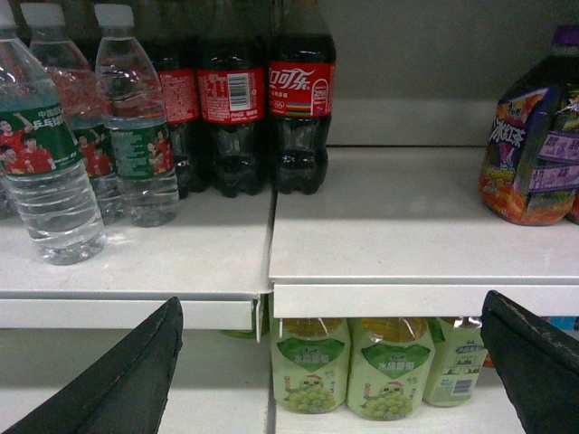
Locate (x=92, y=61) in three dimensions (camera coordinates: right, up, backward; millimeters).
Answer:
(-209, 171, -365)

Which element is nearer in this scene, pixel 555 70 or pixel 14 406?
pixel 555 70

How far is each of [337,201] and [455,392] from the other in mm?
286

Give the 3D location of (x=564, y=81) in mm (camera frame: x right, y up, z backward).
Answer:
(252, 138, -335)

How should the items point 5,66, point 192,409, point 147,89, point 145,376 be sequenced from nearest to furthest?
point 145,376 < point 5,66 < point 147,89 < point 192,409

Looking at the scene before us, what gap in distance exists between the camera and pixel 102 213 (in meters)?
0.41

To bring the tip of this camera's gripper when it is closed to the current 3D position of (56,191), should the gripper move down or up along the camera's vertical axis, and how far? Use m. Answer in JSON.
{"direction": "up", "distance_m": 0.056}

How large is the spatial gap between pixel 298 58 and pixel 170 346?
1.204 feet

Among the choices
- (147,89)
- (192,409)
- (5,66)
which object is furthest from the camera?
(192,409)

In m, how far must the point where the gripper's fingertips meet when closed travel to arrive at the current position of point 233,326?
0.25

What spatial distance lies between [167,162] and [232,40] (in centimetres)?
15.1

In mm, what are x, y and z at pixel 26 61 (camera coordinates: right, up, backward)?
(-211, 130, -278)

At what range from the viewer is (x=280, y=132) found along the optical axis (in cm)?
43.7

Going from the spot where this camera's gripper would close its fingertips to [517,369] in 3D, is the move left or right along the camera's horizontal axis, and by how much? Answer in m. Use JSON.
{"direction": "right", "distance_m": 0.044}

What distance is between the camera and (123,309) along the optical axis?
1.073 ft

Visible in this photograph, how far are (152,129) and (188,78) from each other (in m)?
0.09

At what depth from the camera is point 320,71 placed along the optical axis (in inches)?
15.55

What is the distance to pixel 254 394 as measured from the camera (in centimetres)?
50.6

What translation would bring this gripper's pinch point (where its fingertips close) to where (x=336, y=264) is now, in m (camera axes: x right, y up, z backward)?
(0.028, -0.012, -0.239)

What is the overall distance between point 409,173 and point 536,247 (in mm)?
216

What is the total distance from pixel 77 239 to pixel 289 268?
0.21 meters

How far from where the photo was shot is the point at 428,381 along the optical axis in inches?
17.59

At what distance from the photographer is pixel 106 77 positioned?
0.34 meters

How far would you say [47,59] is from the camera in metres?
0.33

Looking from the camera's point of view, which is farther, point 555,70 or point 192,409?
point 192,409

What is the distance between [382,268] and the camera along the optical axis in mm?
334
